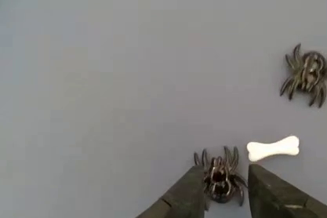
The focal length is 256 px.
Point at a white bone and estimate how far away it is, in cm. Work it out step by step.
Position in the image: (273, 148)
Opposite edges: (248, 153), (299, 144)
Size in pixels = sqrt((299 - 248)**2 + (153 - 144)**2) = 52 px
Real size ~ 2.6 cm
Depth = focal length * real size / size in pixels = 256 * 2.6 / 52 = 12.8 cm
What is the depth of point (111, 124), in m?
0.133
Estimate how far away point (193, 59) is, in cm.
13.5
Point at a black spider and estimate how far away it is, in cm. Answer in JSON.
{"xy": [219, 175], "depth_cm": 12.5}
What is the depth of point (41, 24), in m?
0.142
